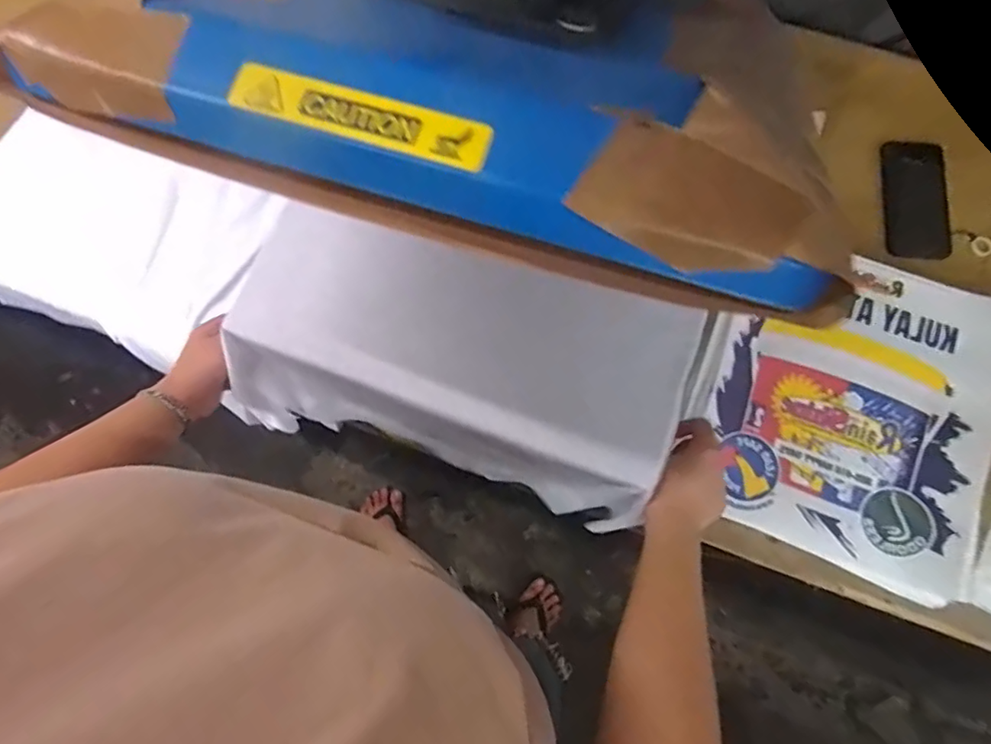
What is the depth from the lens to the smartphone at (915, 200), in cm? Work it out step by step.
Edge pixels: (912, 141), (919, 259)
True size across the line of sight ≈ 15.2 cm
Size in the image = √((919 - 912)² + (259 - 141)²) = 118 px
Focal length ≈ 550 px
Depth = focal length × true size / size in the image = 550 × 15.2 / 118 = 70.8 cm
